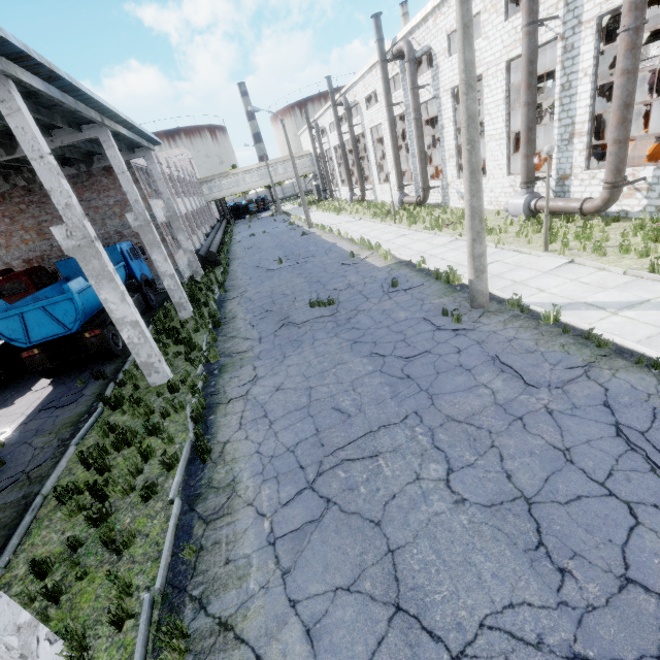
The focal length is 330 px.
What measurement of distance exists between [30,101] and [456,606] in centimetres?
1448

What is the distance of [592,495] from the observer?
427cm

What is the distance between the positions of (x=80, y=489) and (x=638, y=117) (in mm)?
36249

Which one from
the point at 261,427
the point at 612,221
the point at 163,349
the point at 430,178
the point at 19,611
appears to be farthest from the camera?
the point at 430,178

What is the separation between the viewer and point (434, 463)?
5.26 meters

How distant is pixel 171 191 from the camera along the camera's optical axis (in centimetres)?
2747

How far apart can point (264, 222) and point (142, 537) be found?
46184mm

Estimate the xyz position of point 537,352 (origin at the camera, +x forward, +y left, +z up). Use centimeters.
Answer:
(706, -445, -47)

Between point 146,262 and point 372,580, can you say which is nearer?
point 372,580

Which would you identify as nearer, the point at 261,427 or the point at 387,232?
the point at 261,427

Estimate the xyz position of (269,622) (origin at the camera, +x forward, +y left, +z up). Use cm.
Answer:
(390, 71, -345)

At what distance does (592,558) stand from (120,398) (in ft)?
35.8

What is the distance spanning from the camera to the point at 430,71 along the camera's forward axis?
21.0 m

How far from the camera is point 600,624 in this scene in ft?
10.5

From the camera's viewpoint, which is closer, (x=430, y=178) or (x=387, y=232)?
(x=387, y=232)

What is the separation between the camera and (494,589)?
3656 mm

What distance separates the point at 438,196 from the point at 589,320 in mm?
19762

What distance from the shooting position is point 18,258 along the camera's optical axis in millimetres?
19328

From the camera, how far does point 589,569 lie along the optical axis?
3.61 m

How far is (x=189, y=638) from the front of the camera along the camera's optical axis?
3762 mm

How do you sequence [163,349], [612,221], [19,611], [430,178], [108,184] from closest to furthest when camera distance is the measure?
[19,611], [163,349], [612,221], [108,184], [430,178]

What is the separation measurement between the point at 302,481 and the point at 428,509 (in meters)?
2.05

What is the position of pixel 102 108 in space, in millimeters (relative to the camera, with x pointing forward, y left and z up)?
(10883, 7499, 7295)
